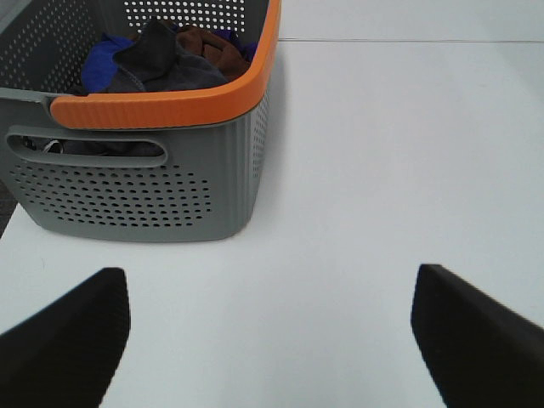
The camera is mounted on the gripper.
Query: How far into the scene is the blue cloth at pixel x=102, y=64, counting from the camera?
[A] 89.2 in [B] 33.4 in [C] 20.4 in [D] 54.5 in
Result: [C]
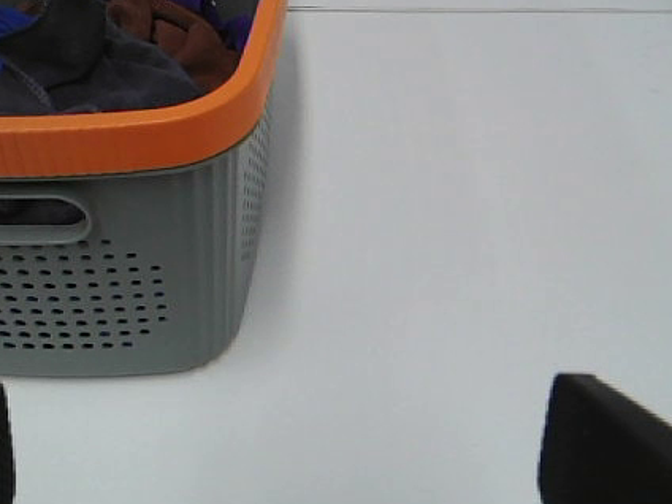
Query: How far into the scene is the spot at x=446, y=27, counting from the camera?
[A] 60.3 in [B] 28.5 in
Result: [B]
